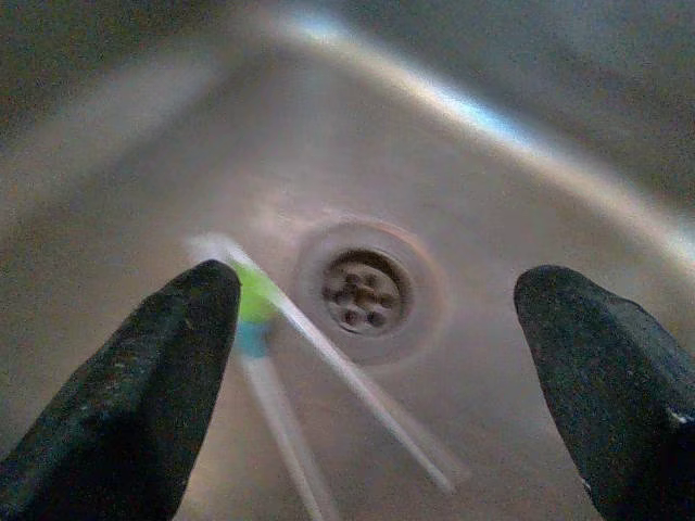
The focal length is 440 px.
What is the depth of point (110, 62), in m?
0.25
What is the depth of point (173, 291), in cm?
7.9
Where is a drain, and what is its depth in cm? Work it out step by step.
Position in the image: (365, 287)
Opposite edges: (359, 334), (370, 251)
Apparent size = √((370 − 359)² + (334 − 251)²) = 84 px
True size ≈ 5.0 cm
Depth = focal length × true size ÷ apparent size = 440 × 5.0 ÷ 84 = 26.2 cm
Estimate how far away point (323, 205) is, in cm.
26.8
